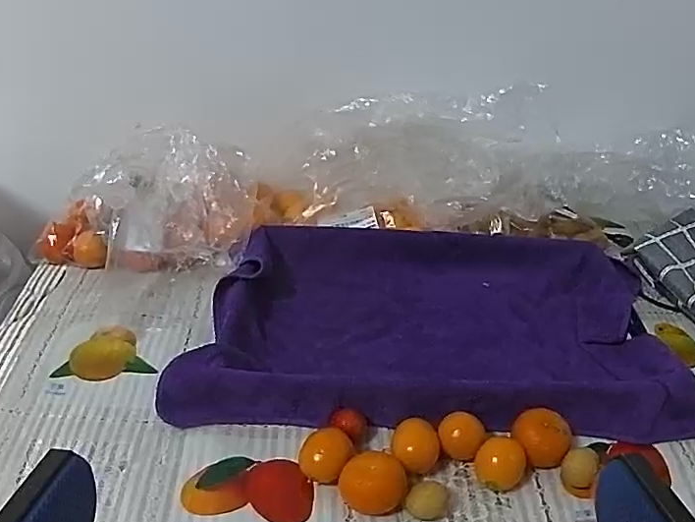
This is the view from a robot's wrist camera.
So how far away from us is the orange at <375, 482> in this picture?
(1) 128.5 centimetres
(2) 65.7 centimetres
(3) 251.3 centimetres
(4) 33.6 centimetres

(4) 33.6 centimetres

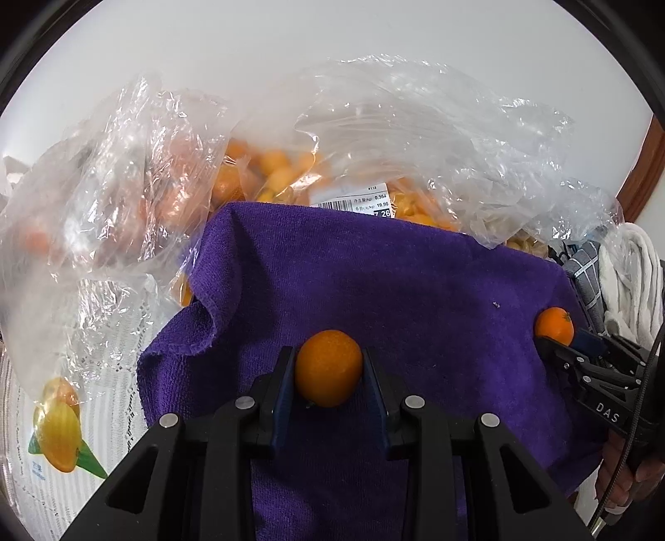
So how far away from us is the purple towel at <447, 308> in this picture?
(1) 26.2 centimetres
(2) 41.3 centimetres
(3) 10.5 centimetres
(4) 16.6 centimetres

(4) 16.6 centimetres

